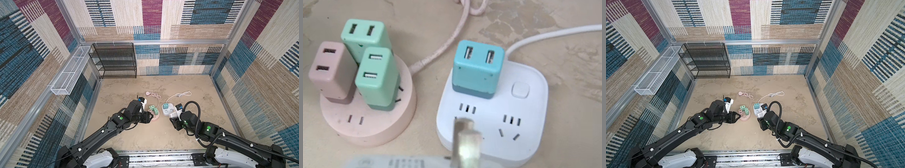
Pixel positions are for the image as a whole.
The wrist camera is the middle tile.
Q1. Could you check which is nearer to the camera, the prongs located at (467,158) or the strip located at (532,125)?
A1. prongs

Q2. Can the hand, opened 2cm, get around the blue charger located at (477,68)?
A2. No

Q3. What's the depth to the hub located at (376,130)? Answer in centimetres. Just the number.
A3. 24.8

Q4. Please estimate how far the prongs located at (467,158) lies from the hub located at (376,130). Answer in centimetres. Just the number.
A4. 18.8

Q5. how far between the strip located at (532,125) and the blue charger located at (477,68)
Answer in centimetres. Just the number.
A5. 7.5

